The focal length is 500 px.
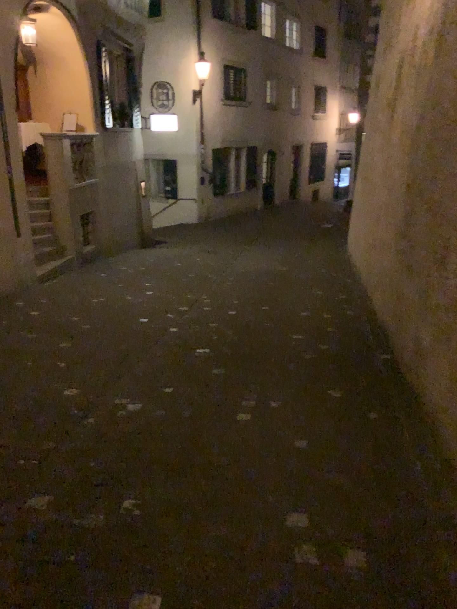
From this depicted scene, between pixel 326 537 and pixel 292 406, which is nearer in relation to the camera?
pixel 326 537

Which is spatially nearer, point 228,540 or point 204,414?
point 228,540

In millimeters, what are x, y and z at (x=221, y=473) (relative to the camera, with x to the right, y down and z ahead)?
(-30, 863, 2469)

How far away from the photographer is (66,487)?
7.79 feet

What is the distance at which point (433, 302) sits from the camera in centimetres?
288

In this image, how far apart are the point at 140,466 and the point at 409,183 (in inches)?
112

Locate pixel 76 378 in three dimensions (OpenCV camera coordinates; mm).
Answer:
(-1135, 604, 3768)

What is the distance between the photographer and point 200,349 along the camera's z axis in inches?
176

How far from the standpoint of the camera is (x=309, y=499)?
225 cm

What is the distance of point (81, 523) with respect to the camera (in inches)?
82.2

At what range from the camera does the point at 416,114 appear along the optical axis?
388 cm

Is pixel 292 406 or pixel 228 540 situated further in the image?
pixel 292 406

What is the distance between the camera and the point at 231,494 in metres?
2.29

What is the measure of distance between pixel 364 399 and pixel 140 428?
58.3 inches

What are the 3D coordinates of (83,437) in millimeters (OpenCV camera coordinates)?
(-825, 801, 2873)

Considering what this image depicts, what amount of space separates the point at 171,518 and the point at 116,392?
1.53 m

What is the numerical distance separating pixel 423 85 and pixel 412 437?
2532 millimetres

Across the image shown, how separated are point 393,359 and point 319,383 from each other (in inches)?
30.9

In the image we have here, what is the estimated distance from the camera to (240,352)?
14.5 feet

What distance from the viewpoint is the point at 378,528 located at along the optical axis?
6.71ft

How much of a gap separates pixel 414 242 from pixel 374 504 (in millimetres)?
1918
